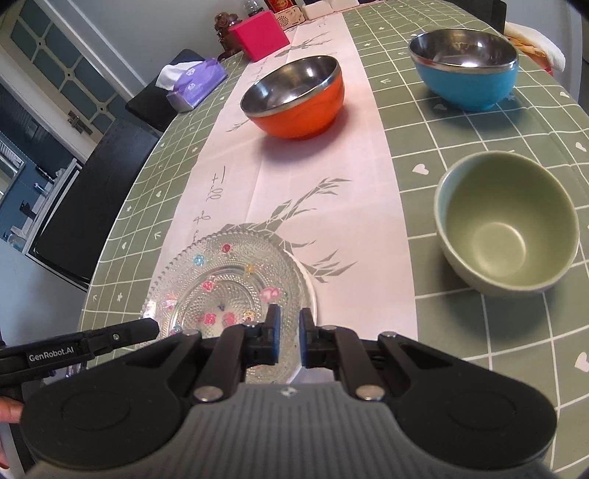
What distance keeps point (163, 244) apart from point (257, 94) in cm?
23.2

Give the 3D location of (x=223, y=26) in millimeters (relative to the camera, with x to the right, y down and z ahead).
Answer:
(-232, -773, 713)

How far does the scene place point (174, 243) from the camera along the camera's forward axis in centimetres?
33.2

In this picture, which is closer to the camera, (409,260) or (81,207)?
(409,260)

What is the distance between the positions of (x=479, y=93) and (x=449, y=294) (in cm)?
19.3

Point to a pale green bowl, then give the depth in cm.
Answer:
(507, 224), 15.5 cm

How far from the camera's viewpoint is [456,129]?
0.22 m

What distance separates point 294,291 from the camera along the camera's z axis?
16.7cm

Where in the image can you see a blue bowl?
(464, 66)

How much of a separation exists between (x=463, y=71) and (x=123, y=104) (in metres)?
1.72

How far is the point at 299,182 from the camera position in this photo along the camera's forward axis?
0.28 metres

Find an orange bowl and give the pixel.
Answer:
(294, 96)

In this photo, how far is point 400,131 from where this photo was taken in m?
0.26

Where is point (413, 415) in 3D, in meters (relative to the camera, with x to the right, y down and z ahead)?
(0.026, 0.035, 0.046)

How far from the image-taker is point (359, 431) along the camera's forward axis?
0.143 ft

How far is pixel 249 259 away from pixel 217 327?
0.176ft

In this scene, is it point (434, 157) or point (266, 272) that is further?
point (434, 157)

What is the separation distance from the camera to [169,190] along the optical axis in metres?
0.42

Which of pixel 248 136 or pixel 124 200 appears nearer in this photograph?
pixel 248 136

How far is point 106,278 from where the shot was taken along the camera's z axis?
38.4 centimetres
